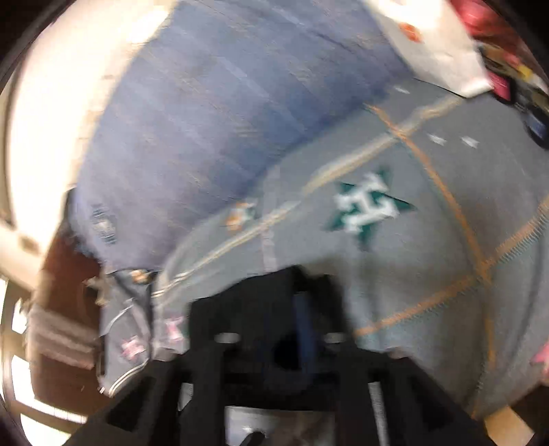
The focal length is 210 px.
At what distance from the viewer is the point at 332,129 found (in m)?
0.312

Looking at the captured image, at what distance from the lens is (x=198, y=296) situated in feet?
1.224

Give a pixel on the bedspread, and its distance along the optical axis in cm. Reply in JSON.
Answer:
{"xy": [446, 240], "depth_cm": 13.7}

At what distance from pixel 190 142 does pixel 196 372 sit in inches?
15.70

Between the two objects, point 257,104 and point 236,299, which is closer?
point 236,299

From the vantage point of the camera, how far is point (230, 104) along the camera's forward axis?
0.305m

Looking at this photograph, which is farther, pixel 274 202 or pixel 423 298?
pixel 274 202

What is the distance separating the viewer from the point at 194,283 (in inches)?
15.76

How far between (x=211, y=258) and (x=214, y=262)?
18mm

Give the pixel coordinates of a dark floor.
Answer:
(65, 308)

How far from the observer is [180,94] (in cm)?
28.9

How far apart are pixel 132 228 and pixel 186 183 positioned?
9.77 inches

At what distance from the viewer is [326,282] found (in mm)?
201

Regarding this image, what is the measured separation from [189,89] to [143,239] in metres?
0.425

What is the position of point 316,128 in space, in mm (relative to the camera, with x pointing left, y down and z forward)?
(-68, -198, 334)

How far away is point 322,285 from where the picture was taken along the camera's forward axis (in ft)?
0.658

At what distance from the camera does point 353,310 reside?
0.581 feet

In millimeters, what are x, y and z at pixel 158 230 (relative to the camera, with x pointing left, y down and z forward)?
(318, -25, 498)

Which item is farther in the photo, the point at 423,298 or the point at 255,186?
the point at 255,186
